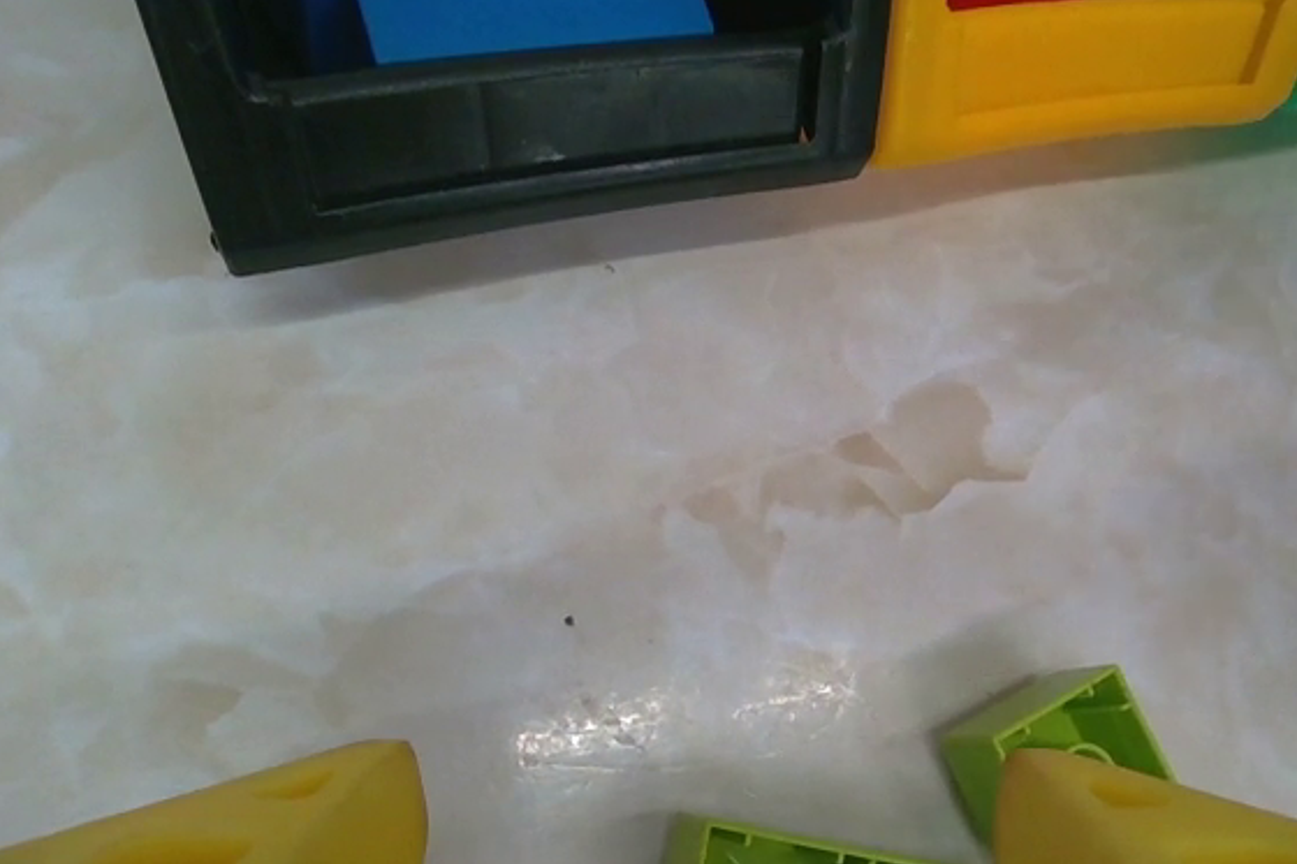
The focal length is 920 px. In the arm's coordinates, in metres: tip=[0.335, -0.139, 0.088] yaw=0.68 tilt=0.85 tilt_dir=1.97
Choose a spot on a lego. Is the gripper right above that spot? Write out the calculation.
Lego: at (1080, 712)
Spot straight below the gripper: (582, 792)
Gap right in the image ≈ 0.091 m
Gap up in the image ≈ 0.014 m
Image right, in the arm's axes = (cos(yaw), sin(yaw)) = (cos(0.68), sin(0.68)) = (0.778, 0.629)
Image up, in the arm's axes = (-sin(yaw), cos(yaw)) = (-0.629, 0.778)
Move = gap right · image right + gap up · image up = 0.091 · (0.778, 0.629) + 0.014 · (-0.629, 0.778) = (0.062, 0.068) m
New position = tip + move = (0.335, -0.139) + (0.062, 0.068) = (0.397, -0.071) m
Distance to move = √(0.062² + 0.068²) = 0.092 m
Lined up (within 0.02 m)? 0.092 ≥ 0.02, so no
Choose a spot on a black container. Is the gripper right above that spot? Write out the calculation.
Black container: at (371, 160)
Spot straight below the gripper: (582, 792)
Gap right in the image ≈ -0.045 m
Gap up in the image ≈ 0.093 m
Image right, in the arm's axes = (cos(yaw), sin(yaw)) = (cos(0.68), sin(0.68)) = (0.778, 0.629)
Image up, in the arm's axes = (-sin(yaw), cos(yaw)) = (-0.629, 0.778)
Move = gap right · image right + gap up · image up = -0.045 · (0.778, 0.629) + 0.093 · (-0.629, 0.778) = (-0.094, 0.044) m
New position = tip + move = (0.335, -0.139) + (-0.094, 0.044) = (0.241, -0.095) m
Distance to move = √((-0.094)² + 0.044²) = 0.104 m
Lined up (within 0.02 m)? 0.104 ≥ 0.02, so no
